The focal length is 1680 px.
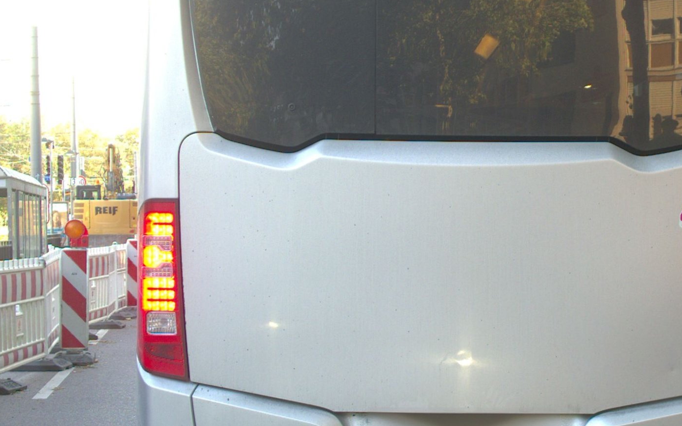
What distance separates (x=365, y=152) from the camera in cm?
635

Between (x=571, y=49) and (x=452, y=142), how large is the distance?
567 mm

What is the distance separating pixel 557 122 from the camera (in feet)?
20.5

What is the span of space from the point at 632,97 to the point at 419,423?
1438mm

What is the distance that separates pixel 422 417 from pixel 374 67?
1.31 meters

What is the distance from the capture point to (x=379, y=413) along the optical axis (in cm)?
627

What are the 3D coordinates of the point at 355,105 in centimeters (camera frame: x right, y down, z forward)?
(5, -40, 628)

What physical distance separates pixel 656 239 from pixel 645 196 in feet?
0.54

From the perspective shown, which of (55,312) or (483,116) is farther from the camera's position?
(55,312)

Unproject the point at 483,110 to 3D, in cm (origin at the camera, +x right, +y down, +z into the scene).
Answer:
(54, -38, 631)

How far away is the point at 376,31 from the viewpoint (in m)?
6.27

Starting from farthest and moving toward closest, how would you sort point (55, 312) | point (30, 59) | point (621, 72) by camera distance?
point (30, 59) > point (55, 312) > point (621, 72)

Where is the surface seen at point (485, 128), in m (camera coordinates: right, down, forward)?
(0.54, -0.31, 6.25)

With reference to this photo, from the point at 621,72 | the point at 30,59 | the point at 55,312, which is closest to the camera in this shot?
the point at 621,72

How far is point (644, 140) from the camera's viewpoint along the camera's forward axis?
6.22m

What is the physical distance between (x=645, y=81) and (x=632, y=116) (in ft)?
0.47

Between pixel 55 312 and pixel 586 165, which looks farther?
pixel 55 312

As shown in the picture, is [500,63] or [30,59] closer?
[500,63]

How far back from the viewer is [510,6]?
623 cm

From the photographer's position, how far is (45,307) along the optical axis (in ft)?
53.0

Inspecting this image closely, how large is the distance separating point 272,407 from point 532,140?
139 centimetres

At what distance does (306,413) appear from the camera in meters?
6.29

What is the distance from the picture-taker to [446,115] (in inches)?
245
